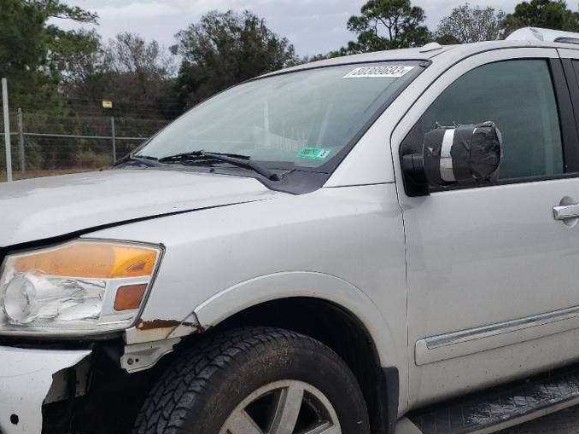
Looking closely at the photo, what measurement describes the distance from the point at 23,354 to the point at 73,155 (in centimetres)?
2064

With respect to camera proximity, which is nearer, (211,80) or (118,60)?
(211,80)

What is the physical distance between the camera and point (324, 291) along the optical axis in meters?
2.82

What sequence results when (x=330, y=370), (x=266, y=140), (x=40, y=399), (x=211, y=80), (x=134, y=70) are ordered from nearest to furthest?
(x=40, y=399), (x=330, y=370), (x=266, y=140), (x=211, y=80), (x=134, y=70)

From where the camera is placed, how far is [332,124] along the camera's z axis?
10.9 feet

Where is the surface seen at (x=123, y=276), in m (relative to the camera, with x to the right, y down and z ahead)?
(-0.48, 0.17, 2.45)

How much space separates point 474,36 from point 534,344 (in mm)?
54263

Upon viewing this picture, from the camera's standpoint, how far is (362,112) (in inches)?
130

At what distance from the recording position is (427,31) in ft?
198

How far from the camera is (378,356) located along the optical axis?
9.84ft

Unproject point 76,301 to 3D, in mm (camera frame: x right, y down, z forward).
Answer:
(-613, 244, 2455)

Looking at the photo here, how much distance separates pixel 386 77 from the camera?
3.48 metres

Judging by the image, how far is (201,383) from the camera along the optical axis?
8.25ft

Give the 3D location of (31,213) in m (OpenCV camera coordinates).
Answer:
(-0.79, -0.01, 2.63)

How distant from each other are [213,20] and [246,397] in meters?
43.3

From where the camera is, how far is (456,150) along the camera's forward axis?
9.49 ft

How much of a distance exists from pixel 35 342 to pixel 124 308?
29 cm

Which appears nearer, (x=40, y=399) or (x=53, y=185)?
(x=40, y=399)

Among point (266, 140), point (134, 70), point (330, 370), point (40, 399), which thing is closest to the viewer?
point (40, 399)

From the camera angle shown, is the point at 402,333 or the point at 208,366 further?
the point at 402,333

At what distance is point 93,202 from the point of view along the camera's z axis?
274 centimetres

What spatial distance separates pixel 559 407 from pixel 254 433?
1607 millimetres

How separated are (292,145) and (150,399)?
1.22m
